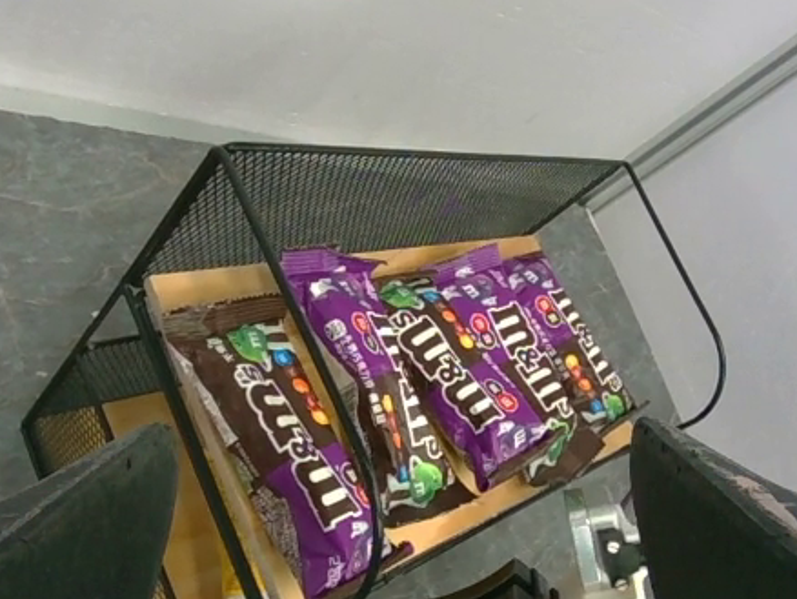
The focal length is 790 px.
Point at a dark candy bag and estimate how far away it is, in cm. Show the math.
Location: (330, 277)
Opposite edges: (323, 250), (433, 514)
Span in the image = √((433 - 323)² + (514 - 250)²) = 286 px
Real span ≈ 12.6 cm
Depth = focal length · real span / span in the image = 790 · 12.6 / 286 = 34.8 cm
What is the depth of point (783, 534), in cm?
9.1
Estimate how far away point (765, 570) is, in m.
0.093
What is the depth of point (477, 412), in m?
0.374
